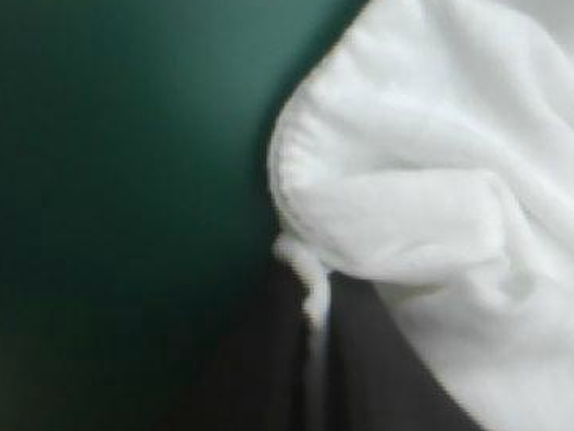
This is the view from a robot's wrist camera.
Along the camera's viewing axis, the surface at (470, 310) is 117mm out.
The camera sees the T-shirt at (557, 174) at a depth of 121mm.
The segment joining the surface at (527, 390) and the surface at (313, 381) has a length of 39mm.
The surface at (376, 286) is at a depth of 116mm.
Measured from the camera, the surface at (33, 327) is 108mm away.
